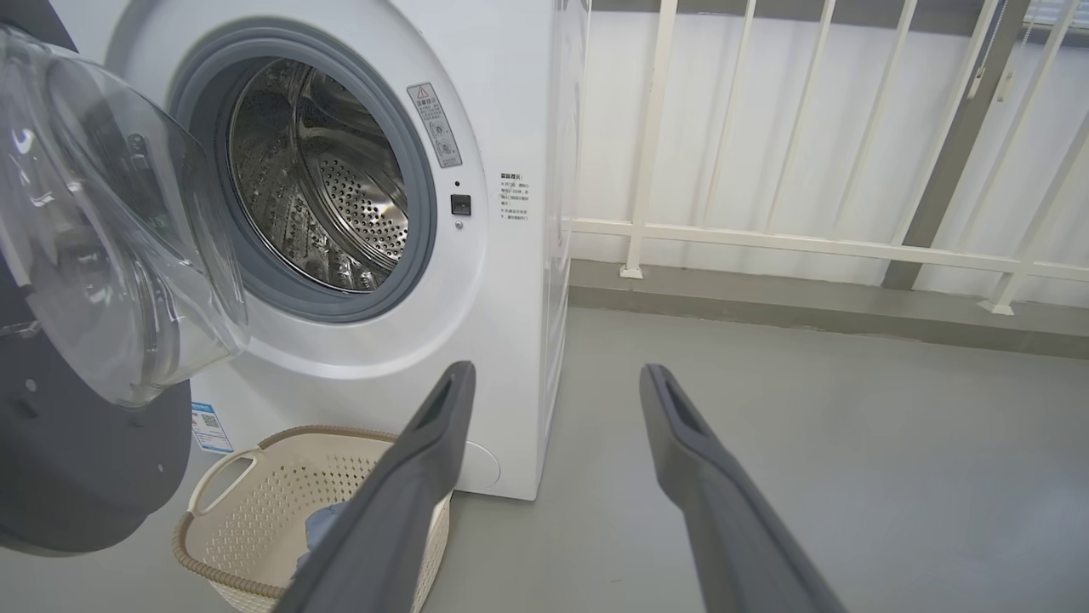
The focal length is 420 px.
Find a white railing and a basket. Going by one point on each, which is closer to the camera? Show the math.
White railing: pixel (1000, 265), depth ≈ 95.8 cm
Basket: pixel (240, 539), depth ≈ 51.2 cm
Depths: 51.2 < 95.8
Closer: basket
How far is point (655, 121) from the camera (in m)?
1.068
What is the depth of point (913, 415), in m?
0.824
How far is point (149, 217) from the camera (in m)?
0.280
